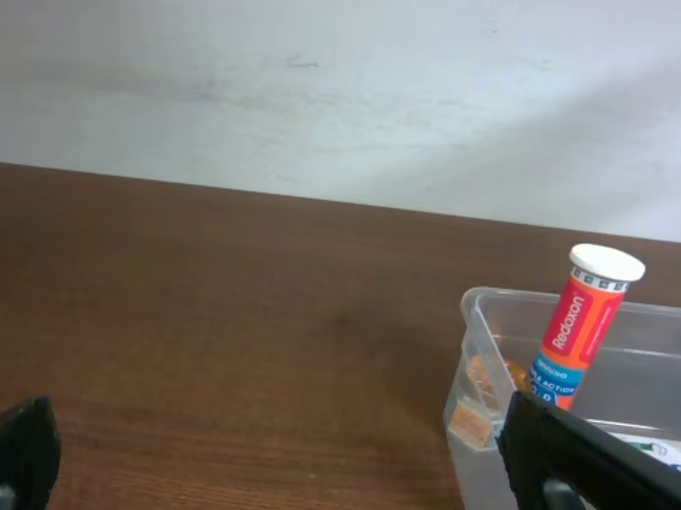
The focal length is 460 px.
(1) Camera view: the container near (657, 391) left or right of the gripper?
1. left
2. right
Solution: 2.
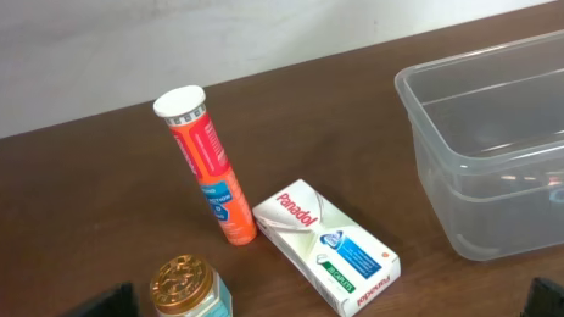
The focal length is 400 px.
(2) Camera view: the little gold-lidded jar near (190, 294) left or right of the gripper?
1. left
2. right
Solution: 1.
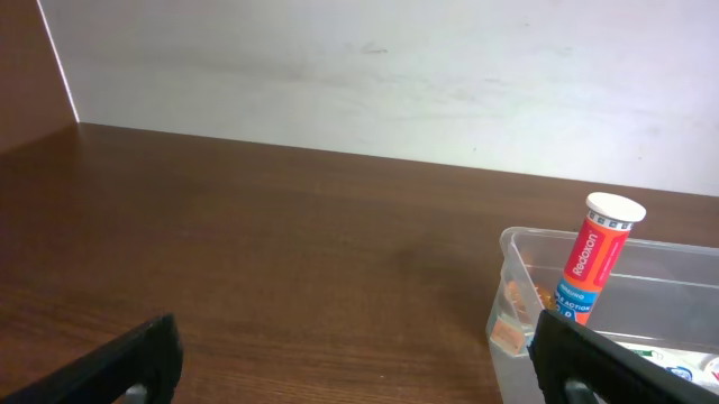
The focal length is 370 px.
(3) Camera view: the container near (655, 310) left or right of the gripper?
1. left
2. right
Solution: 2.
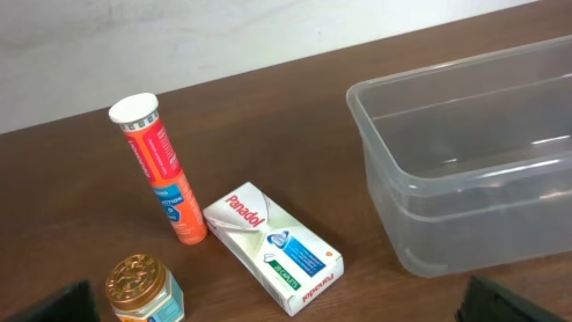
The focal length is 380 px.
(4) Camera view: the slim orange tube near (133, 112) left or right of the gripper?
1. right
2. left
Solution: 2.
